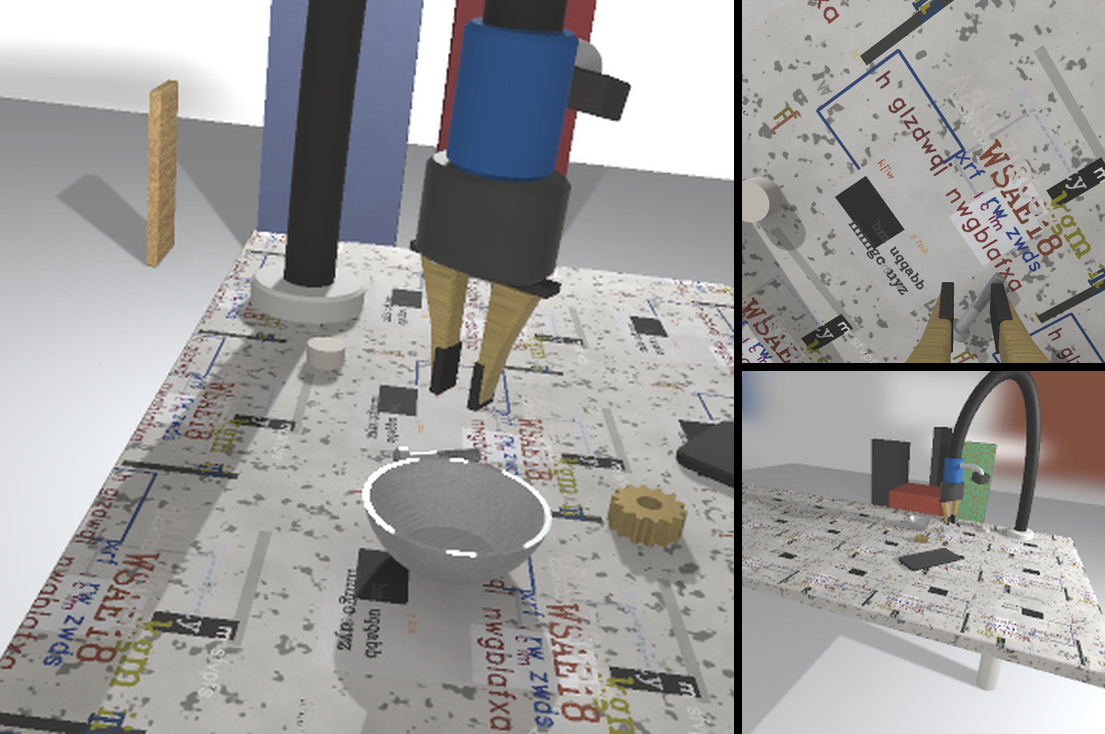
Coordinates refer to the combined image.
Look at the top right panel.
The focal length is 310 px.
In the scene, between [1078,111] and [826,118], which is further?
[826,118]

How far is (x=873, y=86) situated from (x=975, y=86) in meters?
0.060

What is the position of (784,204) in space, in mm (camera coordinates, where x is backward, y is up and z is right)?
(-212, -15, -89)

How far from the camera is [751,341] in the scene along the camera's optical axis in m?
0.238

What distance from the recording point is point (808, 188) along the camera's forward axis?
20.8 centimetres

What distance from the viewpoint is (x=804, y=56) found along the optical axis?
19.1cm

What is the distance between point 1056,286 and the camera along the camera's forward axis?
7.82 inches

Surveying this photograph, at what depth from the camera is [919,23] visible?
0.178m

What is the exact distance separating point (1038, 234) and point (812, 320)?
0.548 feet

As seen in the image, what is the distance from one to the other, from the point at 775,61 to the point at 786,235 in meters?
0.110

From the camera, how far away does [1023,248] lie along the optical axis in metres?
0.196

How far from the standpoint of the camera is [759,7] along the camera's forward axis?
189 mm

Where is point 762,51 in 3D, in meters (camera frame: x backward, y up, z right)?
(-0.194, 0.077, -0.094)

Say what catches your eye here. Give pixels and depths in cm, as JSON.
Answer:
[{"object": "cap", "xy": [754, 199], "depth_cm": 19.9}, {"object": "bolt", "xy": [974, 310], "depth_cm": 19.7}]

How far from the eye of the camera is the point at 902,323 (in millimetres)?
219

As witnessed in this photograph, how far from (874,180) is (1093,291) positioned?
0.159 meters
